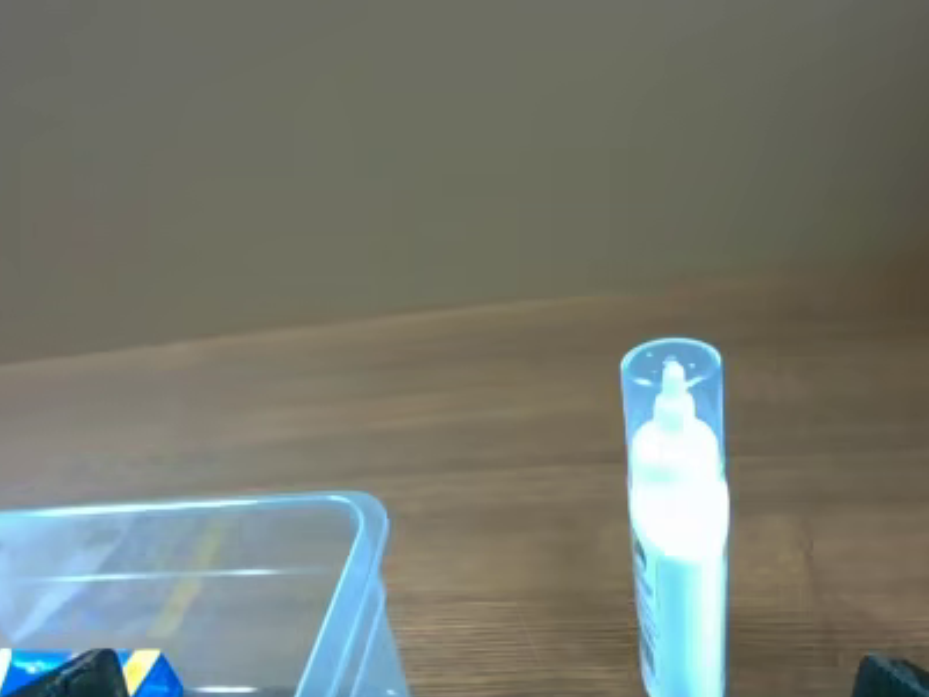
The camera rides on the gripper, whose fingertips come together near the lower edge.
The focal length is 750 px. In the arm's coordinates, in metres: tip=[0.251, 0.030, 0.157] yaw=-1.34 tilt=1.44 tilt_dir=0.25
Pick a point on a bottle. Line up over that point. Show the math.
Bottle: pixel (693, 543)
Spot straight below the gripper: below the image
Error right in the image ≈ 0.041 m
Error up in the image ≈ 0.102 m
Image right, in the arm's axes = (cos(yaw), sin(yaw)) = (cos(-1.34), sin(-1.34)) = (0.229, -0.973)
Image up, in the arm's axes = (-sin(yaw), cos(yaw)) = (0.973, 0.229)
Move = error right × image right + error up × image up = 0.041 × (0.229, -0.973) + 0.102 × (0.973, 0.229) = (0.109, -0.017) m
Goal = tip + move = (0.251, 0.030) + (0.109, -0.017) = (0.360, 0.013) m
Distance to move = √(0.109² + (-0.017)²) = 0.110 m
Lined up to begin with (within 0.02 m)? 0.110 ≥ 0.02, so no
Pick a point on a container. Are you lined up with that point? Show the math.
Container: pixel (230, 582)
Spot straight below the gripper: below the image
Error right in the image ≈ -0.131 m
Error up in the image ≈ 0.152 m
Image right, in the arm's axes = (cos(yaw), sin(yaw)) = (cos(-1.34), sin(-1.34)) = (0.229, -0.973)
Image up, in the arm's axes = (-sin(yaw), cos(yaw)) = (0.973, 0.229)
Move = error right × image right + error up × image up = -0.131 × (0.229, -0.973) + 0.152 × (0.973, 0.229) = (0.118, 0.162) m
Goal = tip + move = (0.251, 0.030) + (0.118, 0.162) = (0.369, 0.192) m
Distance to move = √(0.118² + 0.162²) = 0.200 m
Lined up (within 0.02 m)? 0.200 ≥ 0.02, so no
